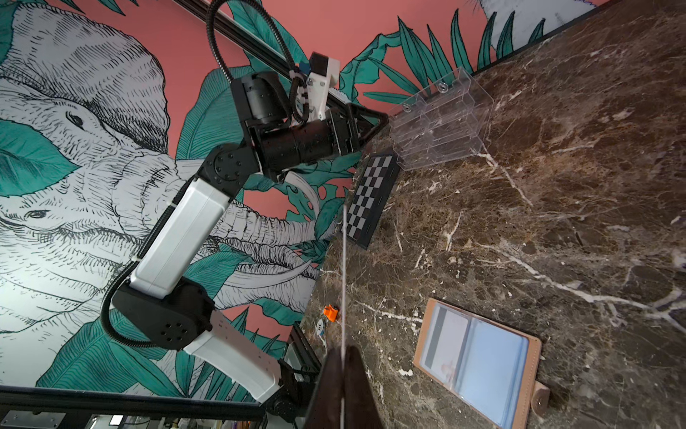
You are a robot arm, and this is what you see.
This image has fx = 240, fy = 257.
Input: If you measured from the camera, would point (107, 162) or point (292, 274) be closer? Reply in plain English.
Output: Closer: point (107, 162)
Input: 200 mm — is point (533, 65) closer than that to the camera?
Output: No
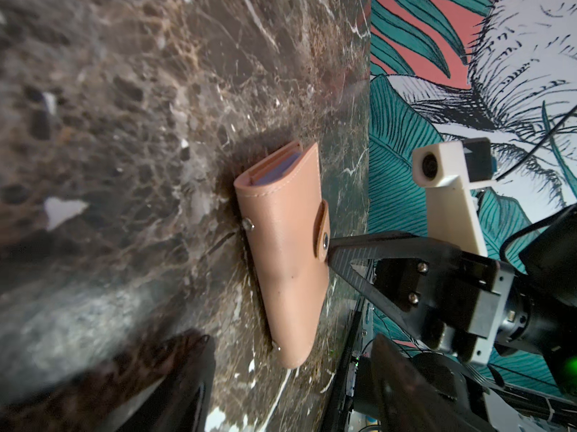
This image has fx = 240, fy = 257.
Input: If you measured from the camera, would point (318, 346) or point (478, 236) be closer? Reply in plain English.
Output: Closer: point (478, 236)
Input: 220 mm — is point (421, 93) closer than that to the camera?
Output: No
